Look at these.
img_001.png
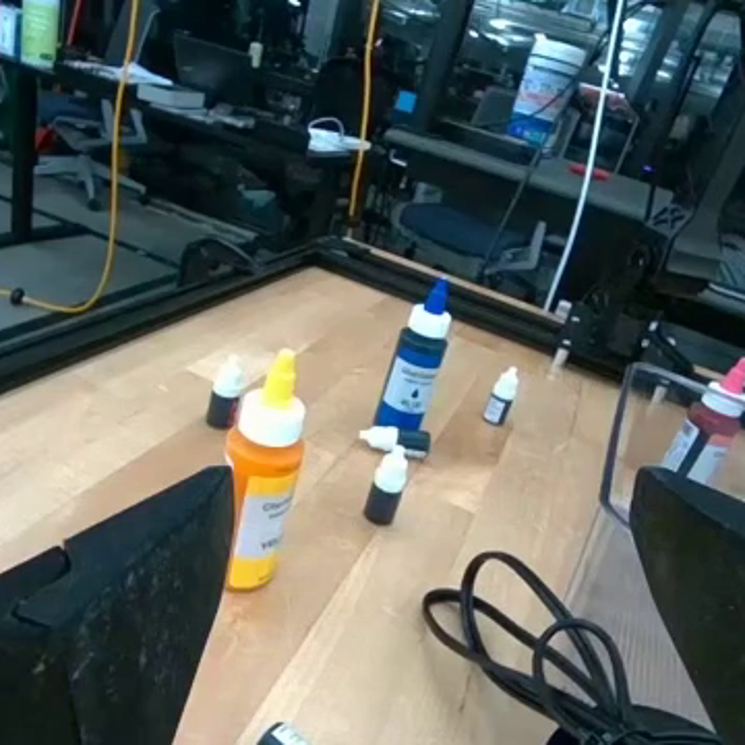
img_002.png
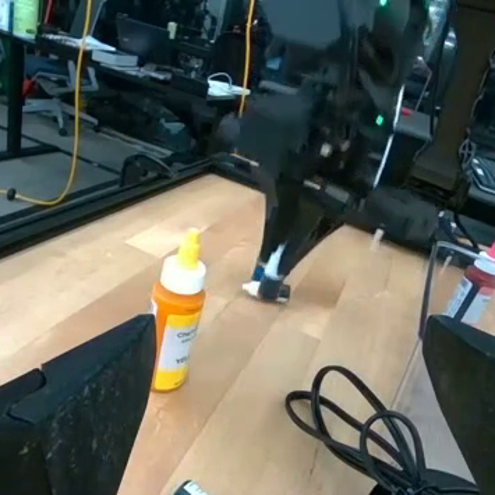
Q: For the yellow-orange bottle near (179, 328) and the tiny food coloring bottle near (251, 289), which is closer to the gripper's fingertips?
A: the yellow-orange bottle
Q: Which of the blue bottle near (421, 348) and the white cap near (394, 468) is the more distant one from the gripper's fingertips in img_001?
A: the blue bottle
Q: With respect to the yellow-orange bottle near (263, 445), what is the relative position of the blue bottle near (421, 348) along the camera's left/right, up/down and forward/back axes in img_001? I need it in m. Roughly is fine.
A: right: 0.08 meters, up: 0.05 meters and forward: 0.16 meters
